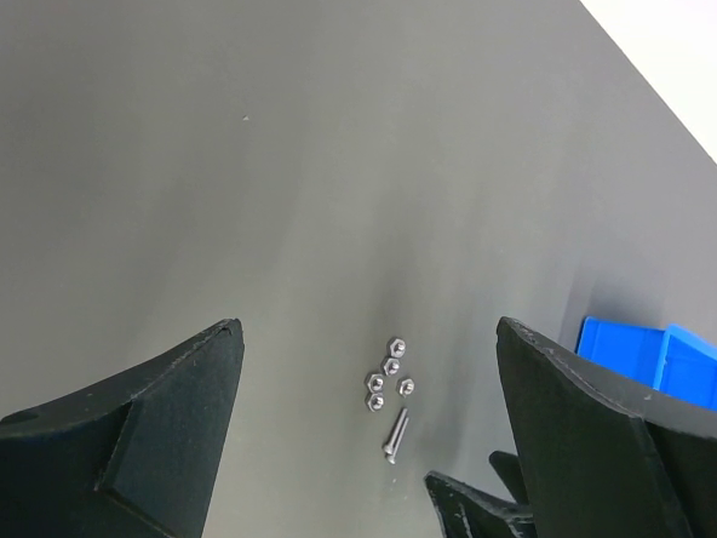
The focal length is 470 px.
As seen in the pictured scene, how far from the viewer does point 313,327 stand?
0.318 metres

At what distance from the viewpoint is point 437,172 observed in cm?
37.0

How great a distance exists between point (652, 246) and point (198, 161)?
1.781ft

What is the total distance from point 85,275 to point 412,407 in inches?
9.73

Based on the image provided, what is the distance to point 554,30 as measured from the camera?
0.438 metres

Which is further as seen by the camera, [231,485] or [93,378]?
[231,485]

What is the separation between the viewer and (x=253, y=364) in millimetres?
296

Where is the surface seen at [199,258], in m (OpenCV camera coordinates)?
(-0.092, -0.006, 0.274)

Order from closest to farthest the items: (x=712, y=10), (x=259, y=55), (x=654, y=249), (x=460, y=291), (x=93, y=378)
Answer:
(x=93, y=378) → (x=259, y=55) → (x=460, y=291) → (x=712, y=10) → (x=654, y=249)

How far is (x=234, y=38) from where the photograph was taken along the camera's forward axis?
27.6 centimetres

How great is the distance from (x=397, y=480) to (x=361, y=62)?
31.2 centimetres

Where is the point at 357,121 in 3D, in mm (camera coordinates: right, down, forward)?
(0, -102, 327)

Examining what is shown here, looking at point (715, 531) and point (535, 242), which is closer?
point (715, 531)

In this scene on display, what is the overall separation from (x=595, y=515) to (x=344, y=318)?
0.836 ft

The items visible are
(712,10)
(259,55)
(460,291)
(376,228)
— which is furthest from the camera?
(712,10)

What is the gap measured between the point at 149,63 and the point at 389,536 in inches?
14.38

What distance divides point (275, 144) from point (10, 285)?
0.159m

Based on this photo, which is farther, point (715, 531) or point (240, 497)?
point (240, 497)

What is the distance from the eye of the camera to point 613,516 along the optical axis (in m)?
0.076

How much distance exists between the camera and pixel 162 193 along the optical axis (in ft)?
0.856

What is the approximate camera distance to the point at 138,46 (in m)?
0.249

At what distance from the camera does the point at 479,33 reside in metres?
0.385

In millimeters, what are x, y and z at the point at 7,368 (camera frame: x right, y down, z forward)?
(-169, 48, 227)
